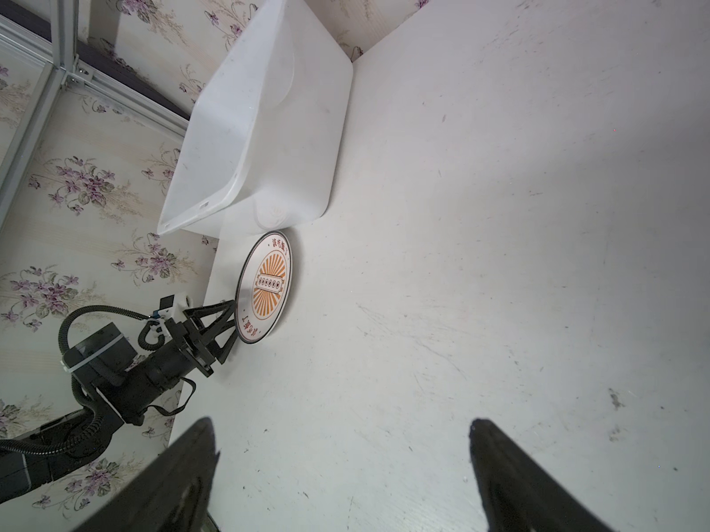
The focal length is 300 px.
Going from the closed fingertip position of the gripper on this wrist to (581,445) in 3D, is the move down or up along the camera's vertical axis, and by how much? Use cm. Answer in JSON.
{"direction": "down", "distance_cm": 5.2}

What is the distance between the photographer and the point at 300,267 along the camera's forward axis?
44.8 centimetres

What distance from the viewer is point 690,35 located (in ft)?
0.668

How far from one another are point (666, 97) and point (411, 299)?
220 mm

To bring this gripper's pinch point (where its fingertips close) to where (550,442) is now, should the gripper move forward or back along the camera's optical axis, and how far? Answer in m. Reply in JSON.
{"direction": "forward", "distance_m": 0.104}

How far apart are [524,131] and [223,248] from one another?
0.642m

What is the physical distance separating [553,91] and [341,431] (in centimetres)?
35.4

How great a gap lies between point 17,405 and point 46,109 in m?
0.539

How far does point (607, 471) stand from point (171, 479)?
0.737ft

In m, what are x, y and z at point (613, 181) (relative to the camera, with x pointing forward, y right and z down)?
(0.211, 0.175, -0.054)

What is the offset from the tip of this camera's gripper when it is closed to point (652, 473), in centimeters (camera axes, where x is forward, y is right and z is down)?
(7.2, 16.3, 5.3)

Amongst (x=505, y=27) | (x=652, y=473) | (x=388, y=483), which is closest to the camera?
(x=652, y=473)

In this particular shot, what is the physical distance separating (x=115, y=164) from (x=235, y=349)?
51.1cm

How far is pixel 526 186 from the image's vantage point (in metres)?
0.250

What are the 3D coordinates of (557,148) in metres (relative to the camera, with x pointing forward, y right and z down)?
(0.242, 0.158, -0.086)

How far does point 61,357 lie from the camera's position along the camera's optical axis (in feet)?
1.888

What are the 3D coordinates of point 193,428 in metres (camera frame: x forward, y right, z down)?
(0.083, -0.046, 0.044)

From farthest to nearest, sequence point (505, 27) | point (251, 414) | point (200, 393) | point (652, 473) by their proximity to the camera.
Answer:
point (200, 393) > point (251, 414) > point (505, 27) > point (652, 473)

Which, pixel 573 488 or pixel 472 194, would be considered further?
pixel 472 194

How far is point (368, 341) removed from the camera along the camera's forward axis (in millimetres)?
320

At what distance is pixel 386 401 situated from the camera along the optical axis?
28.8cm

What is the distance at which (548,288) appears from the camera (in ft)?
0.725

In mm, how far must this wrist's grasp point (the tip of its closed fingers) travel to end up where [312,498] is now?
294

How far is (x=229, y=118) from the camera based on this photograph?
68.2cm

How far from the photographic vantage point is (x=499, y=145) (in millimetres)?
277

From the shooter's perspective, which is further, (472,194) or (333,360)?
(333,360)

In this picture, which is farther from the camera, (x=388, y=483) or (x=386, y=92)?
(x=386, y=92)
